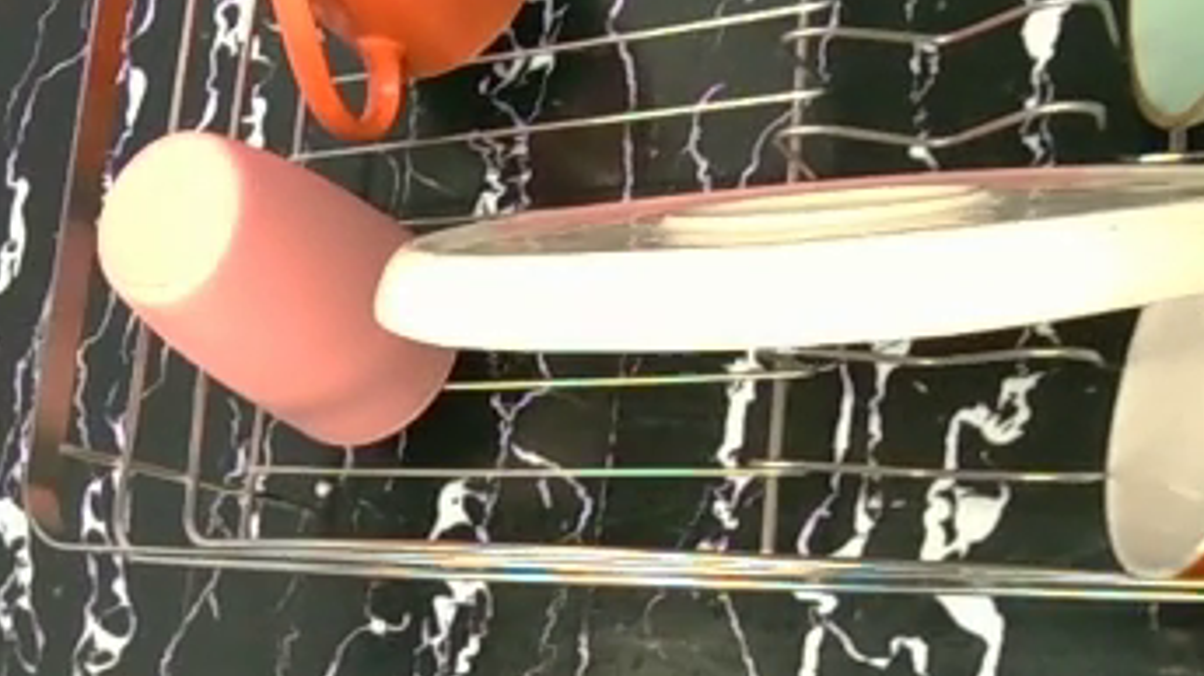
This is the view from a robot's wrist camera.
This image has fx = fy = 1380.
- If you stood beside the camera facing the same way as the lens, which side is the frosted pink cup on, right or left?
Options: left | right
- left
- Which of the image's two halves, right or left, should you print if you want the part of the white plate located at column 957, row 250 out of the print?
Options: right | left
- left
